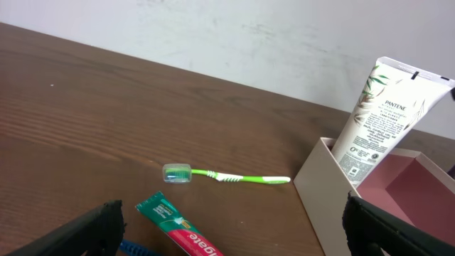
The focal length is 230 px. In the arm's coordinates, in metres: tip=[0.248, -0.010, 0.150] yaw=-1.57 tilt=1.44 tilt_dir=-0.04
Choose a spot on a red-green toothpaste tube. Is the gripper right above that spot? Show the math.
Red-green toothpaste tube: pixel (155, 207)
Where the gripper would land: below the image
Error right in the image ≈ -0.040 m
Error up in the image ≈ 0.103 m
Image right, in the arm's axes = (cos(yaw), sin(yaw)) = (cos(-1.57), sin(-1.57)) = (0.001, -1.000)
Image up, in the arm's axes = (-sin(yaw), cos(yaw)) = (1.000, 0.001)
Move = error right * image right + error up * image up = -0.040 * (0.001, -1.000) + 0.103 * (1.000, 0.001) = (0.103, 0.040) m
Goal = tip + move = (0.248, -0.010) + (0.103, 0.040) = (0.351, 0.030) m
Distance to move = sqrt(0.103^2 + 0.040^2) = 0.110 m
Lined up (within 0.02 m)? 0.110 >= 0.02, so no
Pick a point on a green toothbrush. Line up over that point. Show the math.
Green toothbrush: pixel (178, 171)
Where the gripper would land: below the image
Error right in the image ≈ -0.025 m
Error up in the image ≈ 0.161 m
Image right, in the arm's axes = (cos(yaw), sin(yaw)) = (cos(-1.57), sin(-1.57)) = (0.001, -1.000)
Image up, in the arm's axes = (-sin(yaw), cos(yaw)) = (1.000, 0.001)
Move = error right * image right + error up * image up = -0.025 * (0.001, -1.000) + 0.161 * (1.000, 0.001) = (0.161, 0.025) m
Goal = tip + move = (0.248, -0.010) + (0.161, 0.025) = (0.409, 0.015) m
Distance to move = sqrt(0.161^2 + 0.025^2) = 0.163 m
Lined up to begin with (within 0.02 m)? 0.163 >= 0.02, so no
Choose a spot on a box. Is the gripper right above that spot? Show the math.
Box: pixel (408, 187)
Where the gripper would land: below the image
Error right in the image ≈ 0.335 m
Error up in the image ≈ 0.192 m
Image right, in the arm's axes = (cos(yaw), sin(yaw)) = (cos(-1.57), sin(-1.57)) = (0.001, -1.000)
Image up, in the arm's axes = (-sin(yaw), cos(yaw)) = (1.000, 0.001)
Move = error right * image right + error up * image up = 0.335 * (0.001, -1.000) + 0.192 * (1.000, 0.001) = (0.192, -0.335) m
Goal = tip + move = (0.248, -0.010) + (0.192, -0.335) = (0.440, -0.345) m
Distance to move = sqrt(0.192^2 + (-0.335)^2) = 0.386 m
Lined up (within 0.02 m)? 0.386 >= 0.02, so no
